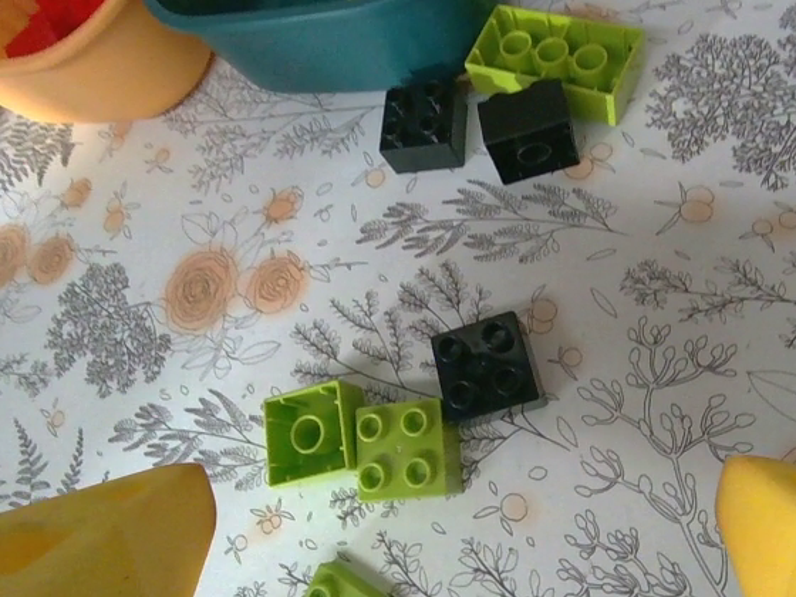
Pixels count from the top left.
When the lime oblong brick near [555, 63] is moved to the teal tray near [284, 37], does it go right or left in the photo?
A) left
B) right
A
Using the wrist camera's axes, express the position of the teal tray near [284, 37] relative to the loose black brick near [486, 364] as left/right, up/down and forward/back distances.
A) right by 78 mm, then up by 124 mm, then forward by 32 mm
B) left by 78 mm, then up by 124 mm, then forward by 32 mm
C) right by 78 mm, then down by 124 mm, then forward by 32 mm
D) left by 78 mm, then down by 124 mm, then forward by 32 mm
B
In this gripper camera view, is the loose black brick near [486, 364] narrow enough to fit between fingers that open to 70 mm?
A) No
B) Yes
B
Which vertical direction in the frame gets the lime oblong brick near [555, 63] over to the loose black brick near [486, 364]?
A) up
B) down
B
